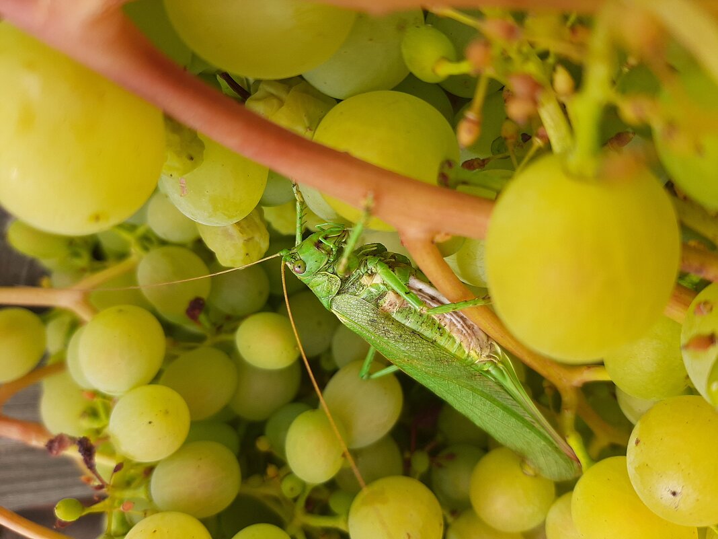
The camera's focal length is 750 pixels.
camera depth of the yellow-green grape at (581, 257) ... 6 cm
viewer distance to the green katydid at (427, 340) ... 11 cm
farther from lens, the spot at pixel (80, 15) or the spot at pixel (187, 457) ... The spot at pixel (187, 457)
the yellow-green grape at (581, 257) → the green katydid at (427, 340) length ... 6 cm
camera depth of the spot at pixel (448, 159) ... 8 cm
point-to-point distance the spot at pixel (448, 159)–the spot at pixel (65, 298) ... 7 cm
